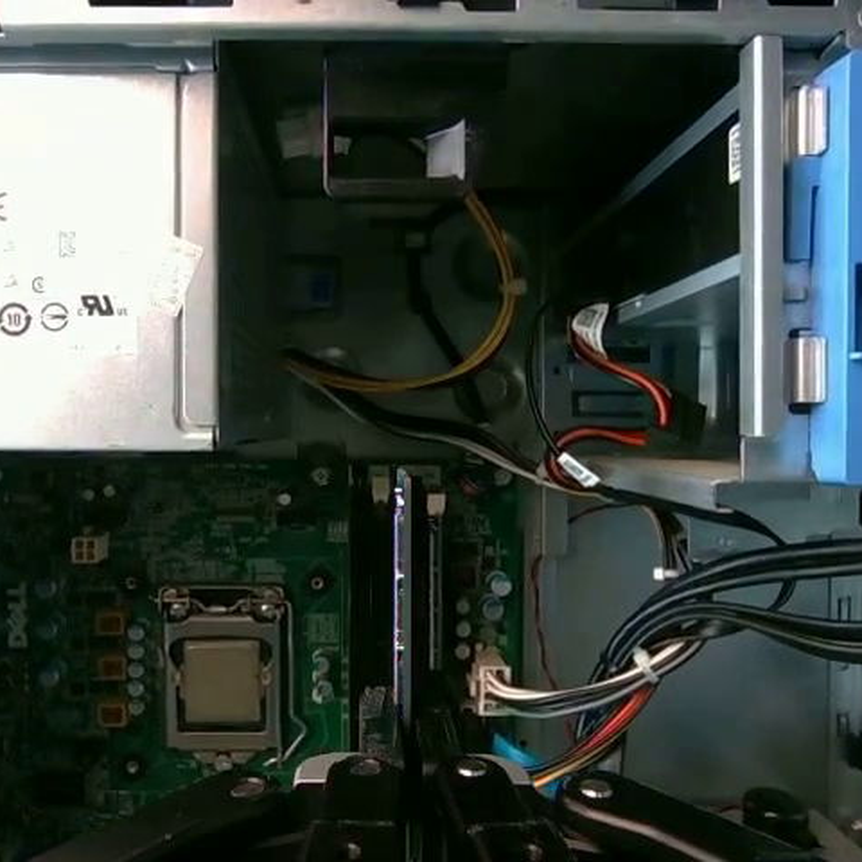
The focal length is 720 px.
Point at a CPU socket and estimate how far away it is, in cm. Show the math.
Pixel: (225, 636)
Edges: (224, 588), (224, 753)
Apparent size = 753 - 588 = 165 px
True size ≈ 6.6 cm
Distance = focal length × true size / apparent size = 720 × 6.6 / 165 = 28.8 cm
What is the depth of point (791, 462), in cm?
14.0
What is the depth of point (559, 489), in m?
0.274
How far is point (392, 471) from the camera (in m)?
0.282
